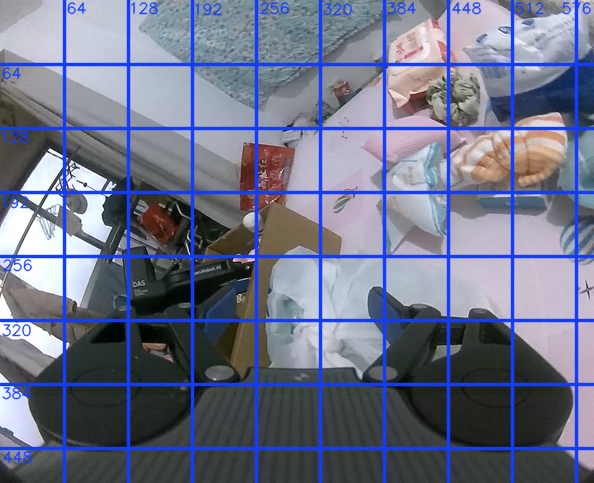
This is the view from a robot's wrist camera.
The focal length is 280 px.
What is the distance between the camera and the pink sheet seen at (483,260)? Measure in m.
~0.21 metres

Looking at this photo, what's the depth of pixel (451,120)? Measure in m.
~0.29 metres

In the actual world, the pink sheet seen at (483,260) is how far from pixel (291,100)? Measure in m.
~1.91 metres

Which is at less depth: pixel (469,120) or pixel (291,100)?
pixel (469,120)

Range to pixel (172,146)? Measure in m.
~1.60 metres

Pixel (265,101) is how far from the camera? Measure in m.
~1.87 metres

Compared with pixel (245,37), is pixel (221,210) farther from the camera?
yes

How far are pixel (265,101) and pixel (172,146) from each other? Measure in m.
~0.74 metres

